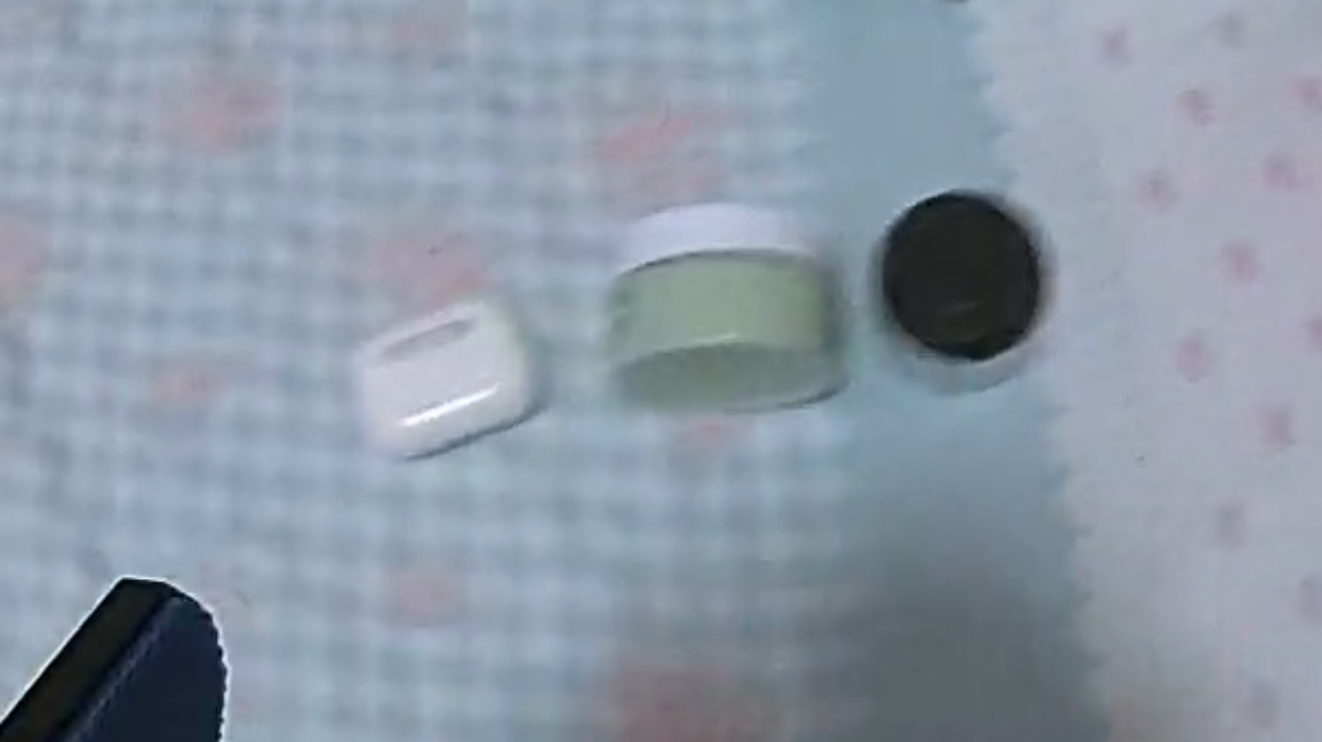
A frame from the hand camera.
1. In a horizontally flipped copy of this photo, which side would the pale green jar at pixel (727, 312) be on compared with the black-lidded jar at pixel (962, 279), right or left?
Right
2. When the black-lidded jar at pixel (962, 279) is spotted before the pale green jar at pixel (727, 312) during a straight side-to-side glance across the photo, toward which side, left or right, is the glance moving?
Left
